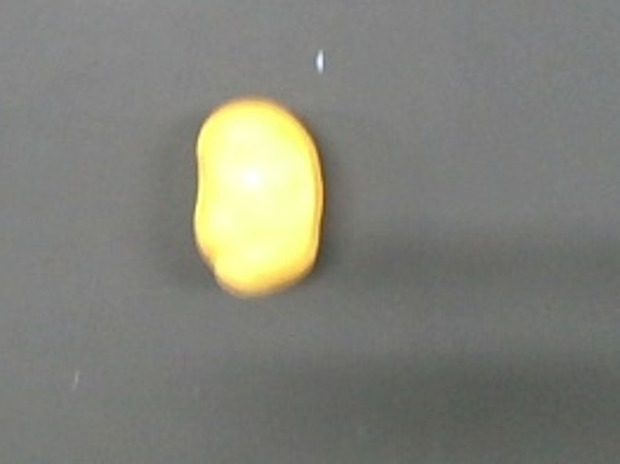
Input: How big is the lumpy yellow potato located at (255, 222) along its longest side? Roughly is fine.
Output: Along its longest axis, the lumpy yellow potato located at (255, 222) measures 97 mm.
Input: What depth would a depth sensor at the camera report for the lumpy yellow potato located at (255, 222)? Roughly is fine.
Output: The lumpy yellow potato located at (255, 222) lies at roughly 437 mm from the camera.
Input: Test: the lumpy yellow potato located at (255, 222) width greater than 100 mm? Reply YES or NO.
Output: NO
